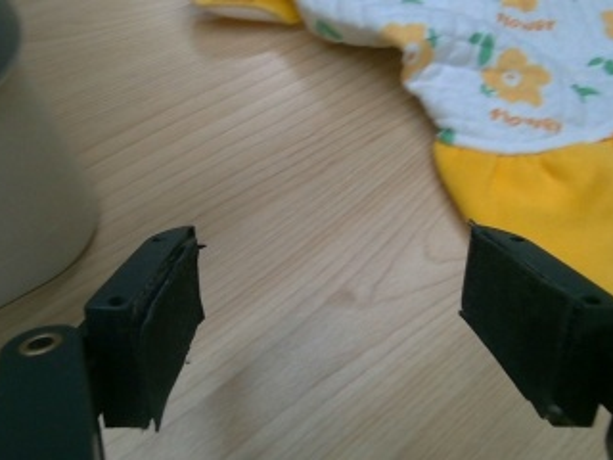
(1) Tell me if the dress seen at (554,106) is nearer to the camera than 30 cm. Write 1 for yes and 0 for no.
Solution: 1
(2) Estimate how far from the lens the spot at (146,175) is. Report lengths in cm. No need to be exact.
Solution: 18 cm or so.
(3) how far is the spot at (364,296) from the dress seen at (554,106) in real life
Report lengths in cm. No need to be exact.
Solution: Around 12 cm, point to point.
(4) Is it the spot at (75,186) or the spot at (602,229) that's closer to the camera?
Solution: The spot at (75,186) is closer to the camera.
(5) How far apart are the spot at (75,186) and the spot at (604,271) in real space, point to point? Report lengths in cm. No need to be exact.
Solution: I get 19 cm.
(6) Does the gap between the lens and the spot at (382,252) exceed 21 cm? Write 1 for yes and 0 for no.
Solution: 0
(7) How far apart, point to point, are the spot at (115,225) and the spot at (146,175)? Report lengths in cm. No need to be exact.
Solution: Around 3 cm, point to point.
